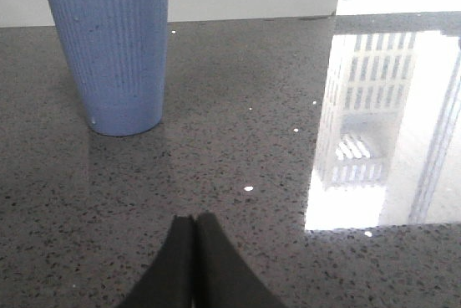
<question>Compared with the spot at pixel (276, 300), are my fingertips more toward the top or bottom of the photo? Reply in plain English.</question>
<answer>The fingertips are closer to the top edge than the spot at pixel (276, 300).</answer>
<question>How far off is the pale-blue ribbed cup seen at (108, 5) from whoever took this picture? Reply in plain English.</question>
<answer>Somewhere near 236mm.</answer>
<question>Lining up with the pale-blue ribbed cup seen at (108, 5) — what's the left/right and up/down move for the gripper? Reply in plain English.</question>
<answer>Shift it 49mm to the left and 57mm up.</answer>
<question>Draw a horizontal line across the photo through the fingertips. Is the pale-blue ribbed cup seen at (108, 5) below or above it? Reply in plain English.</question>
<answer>In the photo, the pale-blue ribbed cup seen at (108, 5) is above the fingertips.</answer>
